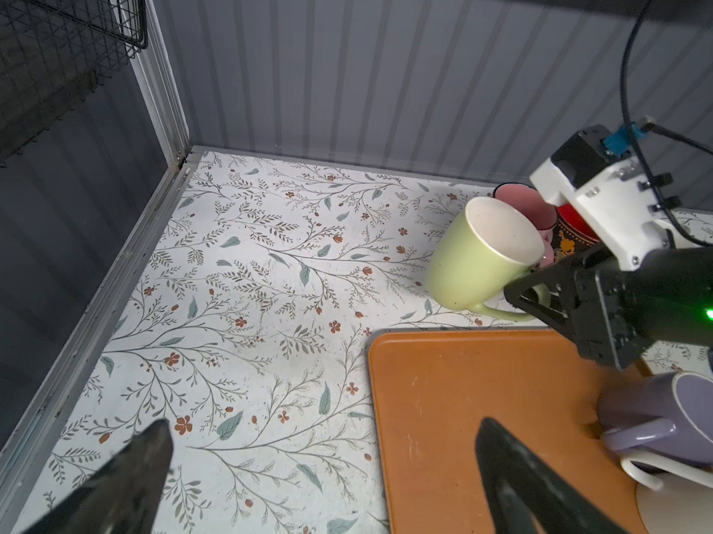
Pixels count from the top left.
Query: Is the purple mug seen at (675, 413) found on the right side of the jaws from the camera's view? Reply YES or NO.
Result: YES
Query: Determine the axial distance between the fingertips and the purple mug seen at (675, 413). Report lengths in cm. Just the number.
Result: 14.2
